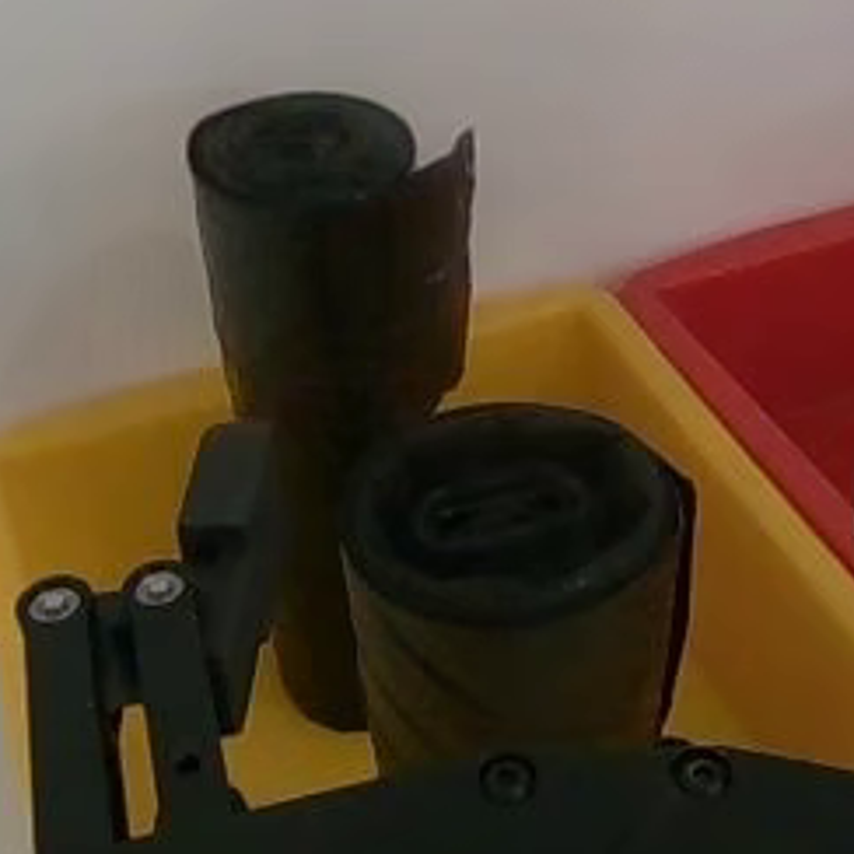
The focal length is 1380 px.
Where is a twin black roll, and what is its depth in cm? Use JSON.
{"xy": [516, 537], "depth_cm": 19.7}
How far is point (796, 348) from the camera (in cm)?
45.9
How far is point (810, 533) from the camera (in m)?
0.334
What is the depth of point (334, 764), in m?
0.342
